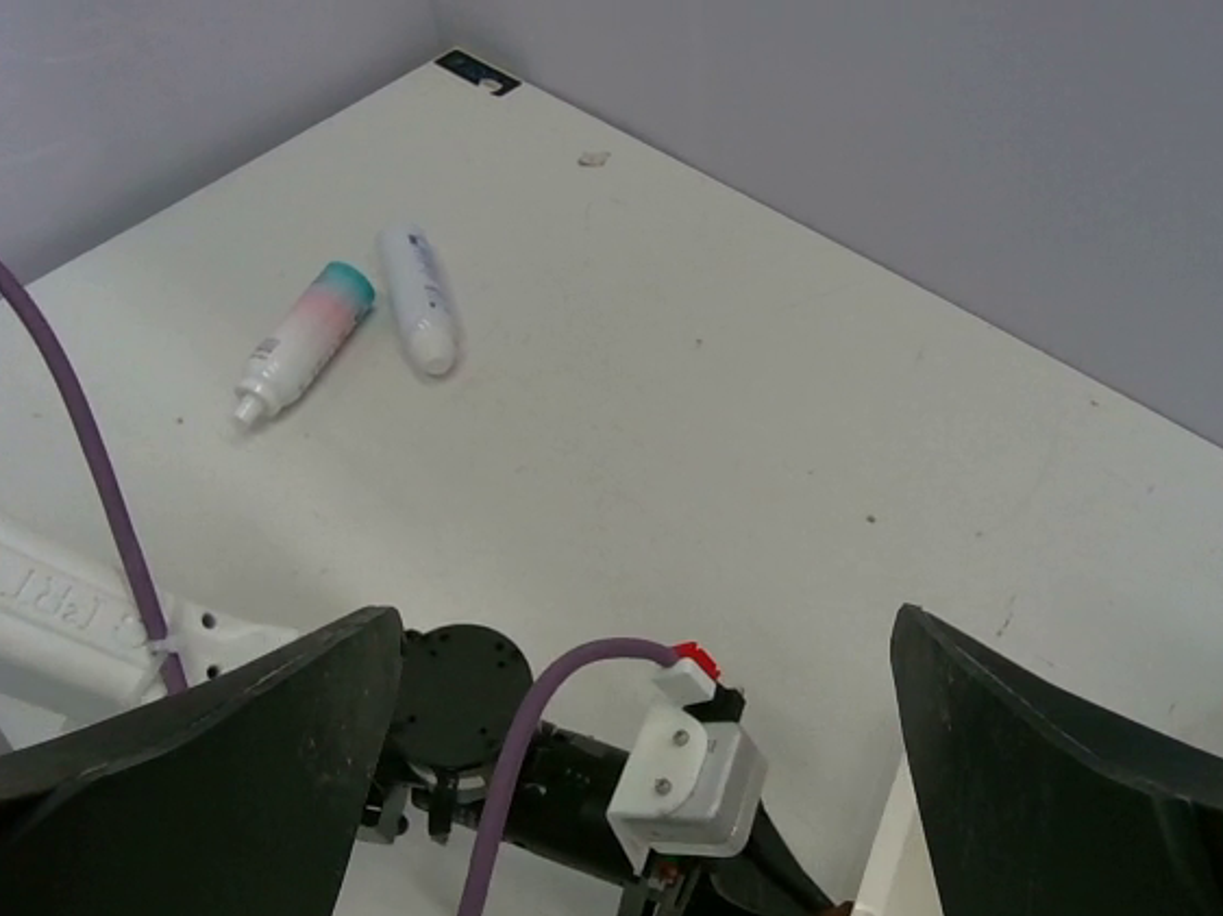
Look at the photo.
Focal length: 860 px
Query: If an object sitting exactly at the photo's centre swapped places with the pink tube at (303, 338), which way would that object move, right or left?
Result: Left
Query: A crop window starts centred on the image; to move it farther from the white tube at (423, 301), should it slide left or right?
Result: Right
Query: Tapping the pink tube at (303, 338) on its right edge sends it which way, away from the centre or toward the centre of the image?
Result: Away from the centre
